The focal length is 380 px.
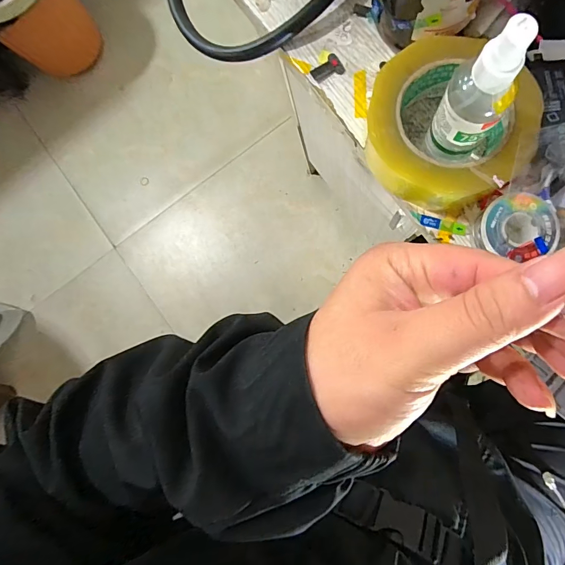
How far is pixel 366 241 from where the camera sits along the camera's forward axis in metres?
1.020

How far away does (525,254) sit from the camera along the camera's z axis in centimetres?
24.8

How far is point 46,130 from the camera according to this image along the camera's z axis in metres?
1.233

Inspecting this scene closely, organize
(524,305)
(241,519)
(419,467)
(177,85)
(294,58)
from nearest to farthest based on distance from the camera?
(524,305)
(241,519)
(294,58)
(419,467)
(177,85)

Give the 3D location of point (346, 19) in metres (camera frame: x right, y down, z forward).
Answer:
(0.056, -0.229, 0.311)

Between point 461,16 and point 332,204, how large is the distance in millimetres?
783

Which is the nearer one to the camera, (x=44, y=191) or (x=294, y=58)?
(x=294, y=58)

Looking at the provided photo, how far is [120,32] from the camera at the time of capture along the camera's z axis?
119.6 centimetres

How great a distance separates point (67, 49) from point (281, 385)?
135.2cm

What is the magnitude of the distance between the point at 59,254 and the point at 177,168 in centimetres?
40.9

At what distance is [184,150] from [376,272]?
1.098 meters

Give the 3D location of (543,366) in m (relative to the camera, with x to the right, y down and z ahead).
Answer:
(0.198, 0.063, 0.268)

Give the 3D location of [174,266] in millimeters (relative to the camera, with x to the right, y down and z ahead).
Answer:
(-285, -53, 1116)

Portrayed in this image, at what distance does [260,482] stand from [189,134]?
1.122 metres

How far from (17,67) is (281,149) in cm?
86.5

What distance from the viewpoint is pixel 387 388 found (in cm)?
13.0

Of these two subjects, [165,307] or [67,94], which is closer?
[165,307]

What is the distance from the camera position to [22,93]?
4.227ft

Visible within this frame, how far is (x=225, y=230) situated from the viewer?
1.104 m

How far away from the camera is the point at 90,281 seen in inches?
46.12

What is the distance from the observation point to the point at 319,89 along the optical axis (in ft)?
1.026

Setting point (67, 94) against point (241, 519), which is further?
point (67, 94)

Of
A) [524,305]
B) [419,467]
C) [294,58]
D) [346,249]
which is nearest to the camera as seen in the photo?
[524,305]
